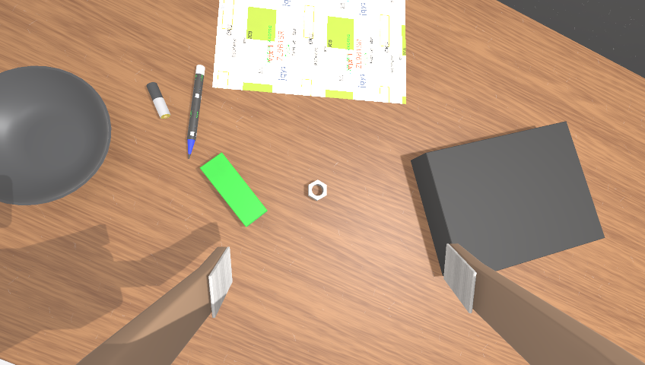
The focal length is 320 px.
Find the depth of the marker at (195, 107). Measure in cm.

45.5 centimetres.

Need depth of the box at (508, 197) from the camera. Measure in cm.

45.8 centimetres.

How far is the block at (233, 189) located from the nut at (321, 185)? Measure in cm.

12.2 centimetres.

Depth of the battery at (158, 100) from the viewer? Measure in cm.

44.7 centimetres.

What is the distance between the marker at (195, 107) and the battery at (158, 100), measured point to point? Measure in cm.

4.9 centimetres.

